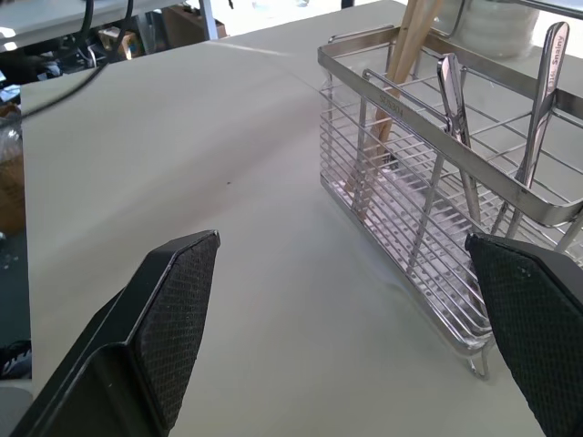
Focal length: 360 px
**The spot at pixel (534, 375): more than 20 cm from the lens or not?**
No

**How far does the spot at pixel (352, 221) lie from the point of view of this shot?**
In this image, the depth of the spot at pixel (352, 221) is roughly 32.6 cm.

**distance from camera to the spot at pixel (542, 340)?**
From the viewpoint of this photo, the spot at pixel (542, 340) is 7.0 cm away.

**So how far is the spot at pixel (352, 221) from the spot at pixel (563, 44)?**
From the spot at pixel (352, 221) to the spot at pixel (563, 44) it is 19.2 cm.

